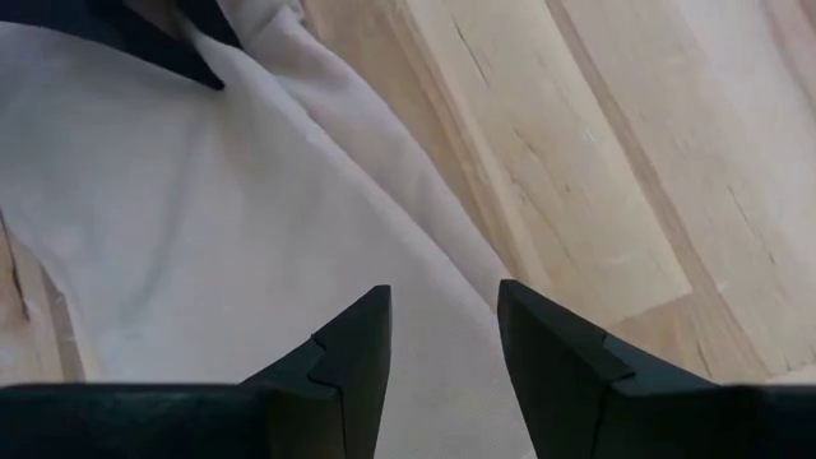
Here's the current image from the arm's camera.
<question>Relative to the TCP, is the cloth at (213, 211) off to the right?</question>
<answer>No</answer>
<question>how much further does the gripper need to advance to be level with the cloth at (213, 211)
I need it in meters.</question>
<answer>0.058 m</answer>
